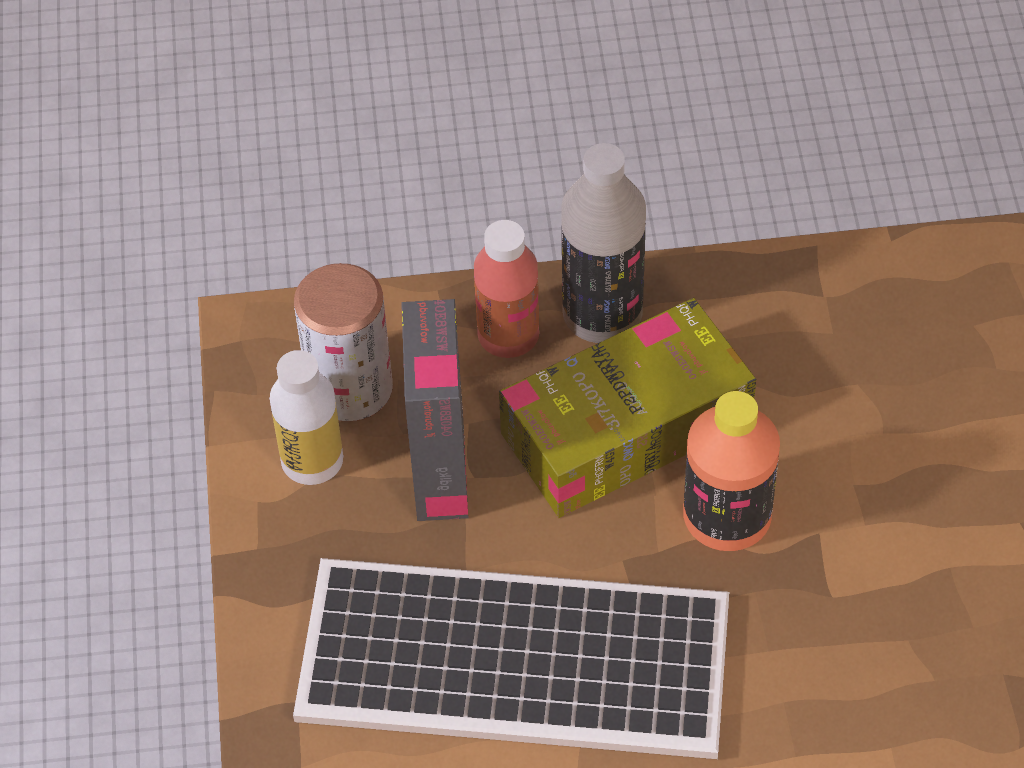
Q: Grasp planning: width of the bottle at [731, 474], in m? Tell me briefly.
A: Close to 0.06 meters.
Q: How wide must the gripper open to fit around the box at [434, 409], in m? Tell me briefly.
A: It's about 0.04 meters across.
